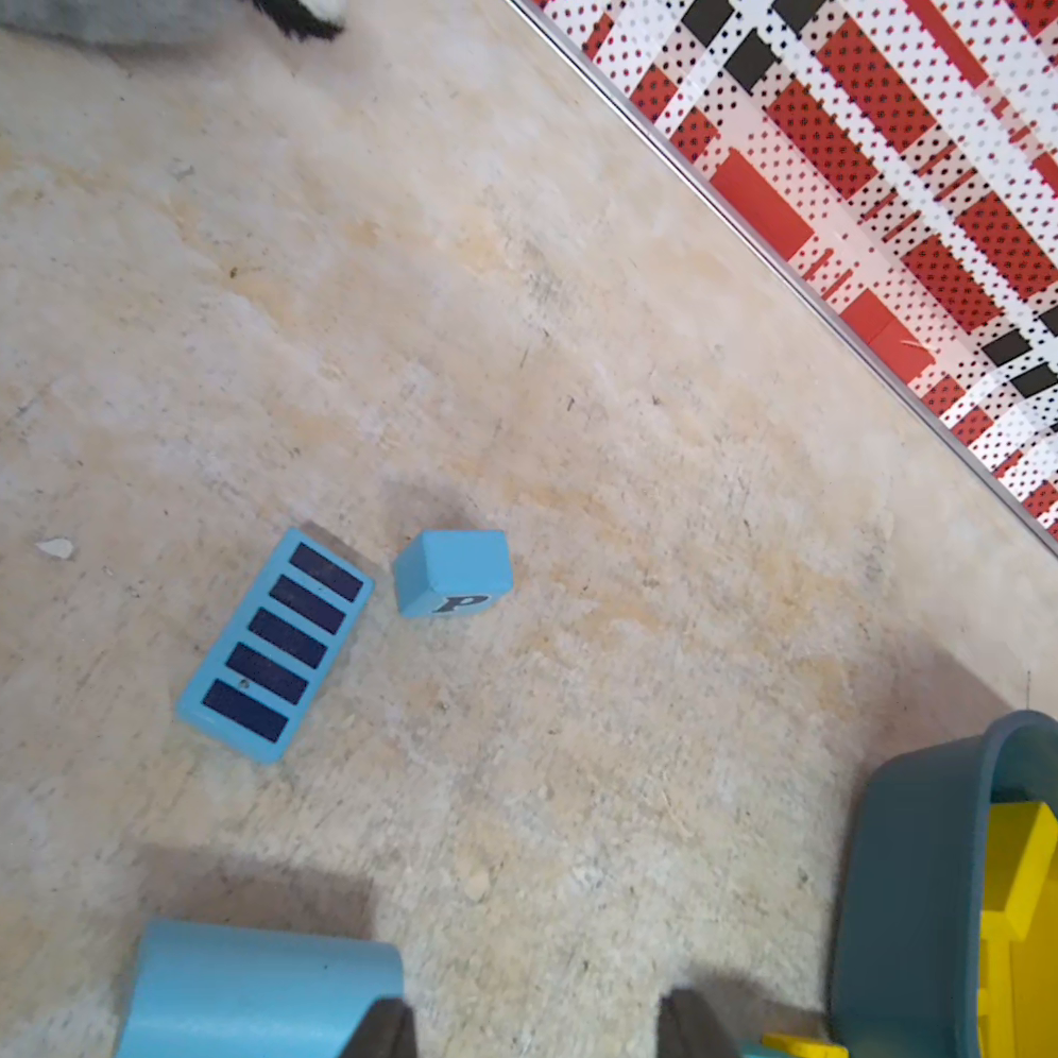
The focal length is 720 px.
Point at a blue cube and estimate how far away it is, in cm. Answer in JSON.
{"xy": [454, 572], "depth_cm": 21.3}
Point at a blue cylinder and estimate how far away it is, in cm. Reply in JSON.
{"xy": [249, 1001], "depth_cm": 16.0}
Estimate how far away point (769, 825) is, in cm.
29.1
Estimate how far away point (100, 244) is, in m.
0.214
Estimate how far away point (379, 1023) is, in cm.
8.7
